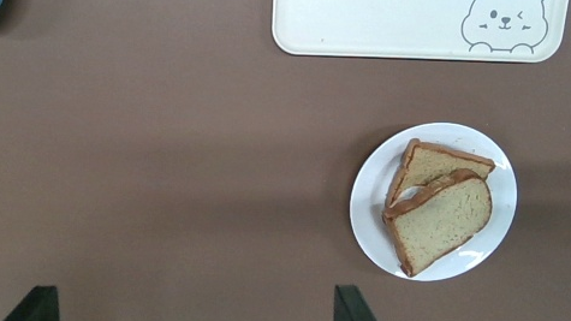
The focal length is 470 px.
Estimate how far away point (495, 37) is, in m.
0.60
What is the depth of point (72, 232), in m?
0.65
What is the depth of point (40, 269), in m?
0.66
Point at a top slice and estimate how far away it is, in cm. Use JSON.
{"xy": [428, 161], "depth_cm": 59.6}
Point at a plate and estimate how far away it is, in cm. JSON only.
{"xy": [376, 173], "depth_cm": 62.0}
